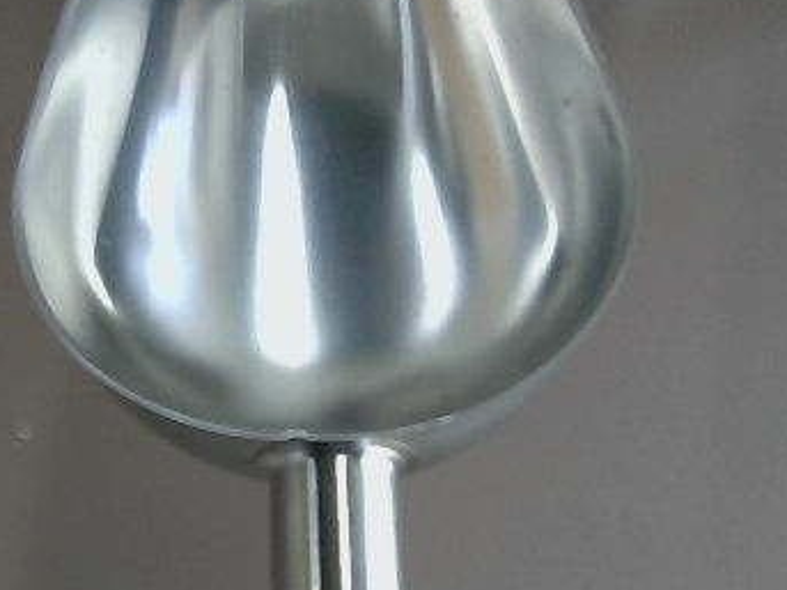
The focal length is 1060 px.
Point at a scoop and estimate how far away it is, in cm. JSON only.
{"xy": [326, 196], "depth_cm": 13.0}
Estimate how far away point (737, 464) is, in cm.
36.6
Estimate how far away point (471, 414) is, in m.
0.120
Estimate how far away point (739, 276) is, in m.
0.364
